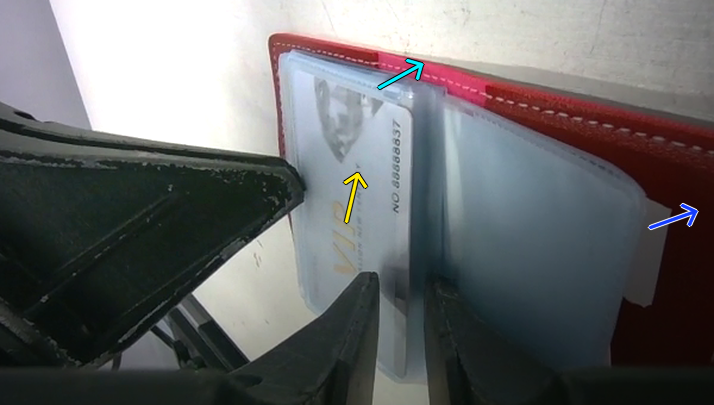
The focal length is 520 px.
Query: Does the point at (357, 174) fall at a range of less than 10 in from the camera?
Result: yes
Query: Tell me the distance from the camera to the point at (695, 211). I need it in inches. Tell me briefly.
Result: Looks like 3.2 in.
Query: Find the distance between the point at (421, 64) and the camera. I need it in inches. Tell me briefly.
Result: The point at (421, 64) sits about 5.0 in away.
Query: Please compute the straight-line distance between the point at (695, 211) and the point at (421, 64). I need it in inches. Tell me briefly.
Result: I'd say 2.8 in.
